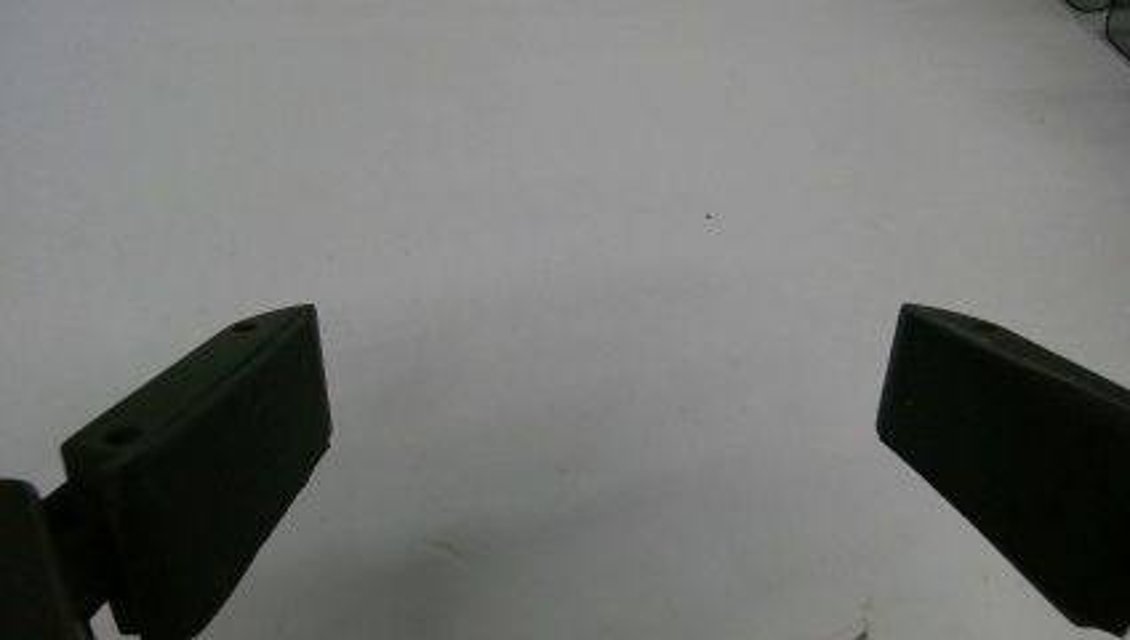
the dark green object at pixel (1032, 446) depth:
3.1 in
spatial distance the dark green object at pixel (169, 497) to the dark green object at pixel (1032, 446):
4.4 in
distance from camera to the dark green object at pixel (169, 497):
2.6 in
